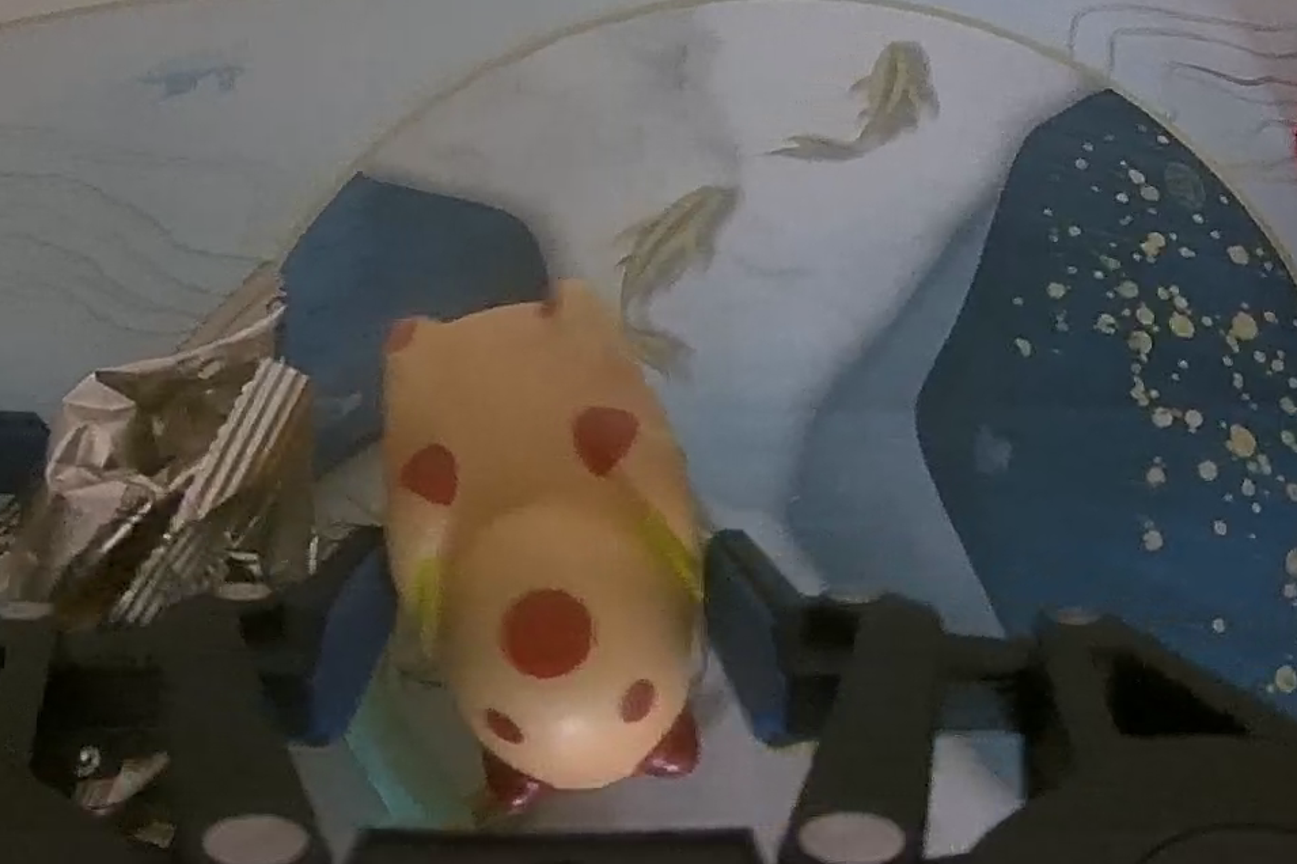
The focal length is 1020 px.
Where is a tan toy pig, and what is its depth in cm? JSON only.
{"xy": [538, 516], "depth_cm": 12.4}
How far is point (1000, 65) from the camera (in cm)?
23.8
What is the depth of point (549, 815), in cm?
15.5
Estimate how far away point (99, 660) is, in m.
0.080
